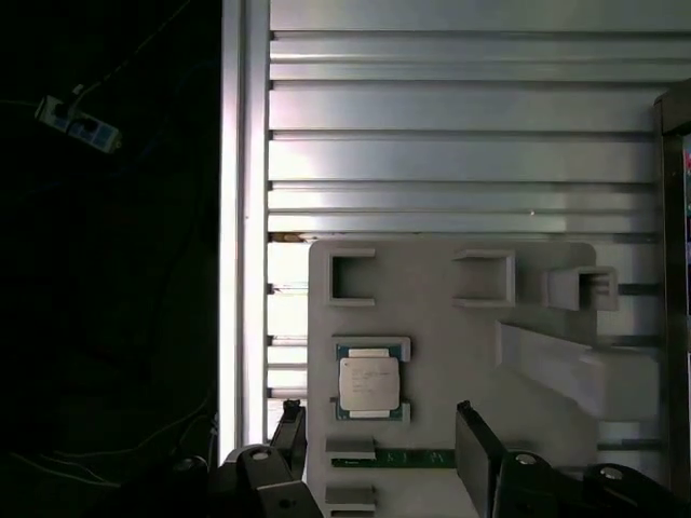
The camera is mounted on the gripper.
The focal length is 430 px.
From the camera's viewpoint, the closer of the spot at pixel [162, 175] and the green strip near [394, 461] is the green strip near [394, 461].
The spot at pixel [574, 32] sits 13.0 inches from the camera.
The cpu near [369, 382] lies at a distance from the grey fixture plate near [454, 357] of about 2.6 inches.
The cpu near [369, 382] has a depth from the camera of 12.1 inches.
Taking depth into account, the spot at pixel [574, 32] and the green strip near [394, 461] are 13.9 inches apart.
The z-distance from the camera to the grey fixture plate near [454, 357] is 12.7 inches.
